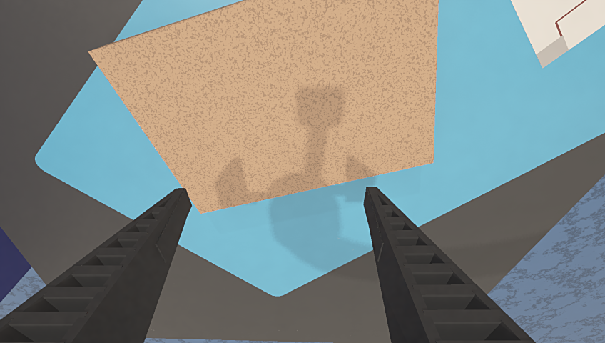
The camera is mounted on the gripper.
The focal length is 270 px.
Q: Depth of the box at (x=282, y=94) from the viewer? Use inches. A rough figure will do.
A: Approximately 8 in
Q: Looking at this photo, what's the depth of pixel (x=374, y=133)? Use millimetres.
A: Approximately 224 mm
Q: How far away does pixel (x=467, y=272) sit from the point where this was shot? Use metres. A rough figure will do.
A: Approximately 0.39 m
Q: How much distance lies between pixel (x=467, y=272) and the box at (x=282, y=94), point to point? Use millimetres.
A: Approximately 380 mm
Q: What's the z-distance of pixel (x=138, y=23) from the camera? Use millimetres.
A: Approximately 194 mm
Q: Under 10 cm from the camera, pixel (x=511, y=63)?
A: No
